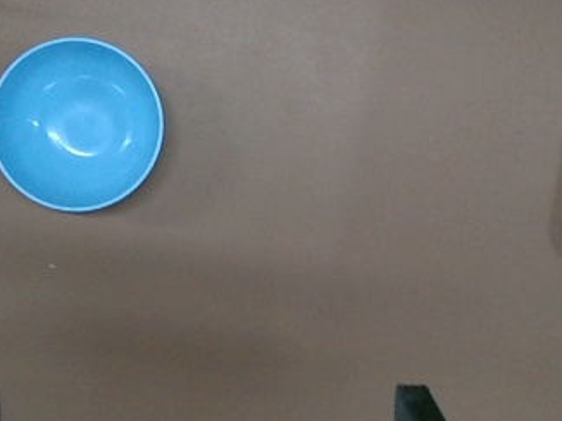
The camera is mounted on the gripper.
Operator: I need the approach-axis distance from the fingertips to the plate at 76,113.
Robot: 0.391 metres
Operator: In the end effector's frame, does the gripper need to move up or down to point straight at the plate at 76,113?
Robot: Up
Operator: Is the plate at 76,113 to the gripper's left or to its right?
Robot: Left
